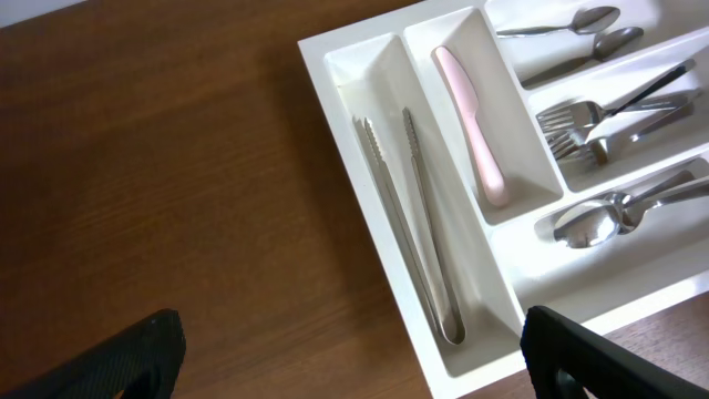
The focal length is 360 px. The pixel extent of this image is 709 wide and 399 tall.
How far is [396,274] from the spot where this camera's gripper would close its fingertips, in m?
0.209

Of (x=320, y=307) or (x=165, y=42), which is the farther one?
(x=165, y=42)

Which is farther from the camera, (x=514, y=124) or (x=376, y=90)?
(x=376, y=90)

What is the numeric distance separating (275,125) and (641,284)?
14.82 inches

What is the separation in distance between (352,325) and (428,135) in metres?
0.193

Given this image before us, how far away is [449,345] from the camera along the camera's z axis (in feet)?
1.083

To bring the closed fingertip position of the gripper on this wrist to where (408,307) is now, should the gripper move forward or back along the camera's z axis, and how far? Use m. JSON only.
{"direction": "forward", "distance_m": 0.200}

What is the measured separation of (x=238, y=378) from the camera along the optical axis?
1.083ft

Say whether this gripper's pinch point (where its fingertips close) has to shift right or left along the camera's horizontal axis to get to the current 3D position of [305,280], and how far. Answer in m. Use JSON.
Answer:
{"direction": "left", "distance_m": 0.047}

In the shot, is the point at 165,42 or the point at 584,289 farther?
the point at 165,42

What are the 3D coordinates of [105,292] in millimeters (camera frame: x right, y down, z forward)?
(-236, 87, 337)

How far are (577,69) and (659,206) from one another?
166mm

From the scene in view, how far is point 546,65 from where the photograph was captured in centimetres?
38.5

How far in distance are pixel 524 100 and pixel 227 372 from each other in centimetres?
37.1

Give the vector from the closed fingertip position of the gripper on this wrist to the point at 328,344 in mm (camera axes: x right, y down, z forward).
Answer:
(-24, 101, 242)

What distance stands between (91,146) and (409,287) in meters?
0.340

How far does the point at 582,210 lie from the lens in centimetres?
34.2

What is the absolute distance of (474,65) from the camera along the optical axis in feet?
1.187

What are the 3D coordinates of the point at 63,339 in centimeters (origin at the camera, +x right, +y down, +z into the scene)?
(-27.0, 12.9, 32.9)

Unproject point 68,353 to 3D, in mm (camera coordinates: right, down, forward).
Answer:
(-265, 141, 328)

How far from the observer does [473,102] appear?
1.211ft

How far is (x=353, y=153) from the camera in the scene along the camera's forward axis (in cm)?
31.4

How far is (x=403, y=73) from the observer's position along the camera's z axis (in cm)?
34.7

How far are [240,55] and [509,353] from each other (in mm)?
380

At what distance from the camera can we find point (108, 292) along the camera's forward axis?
33.7 cm
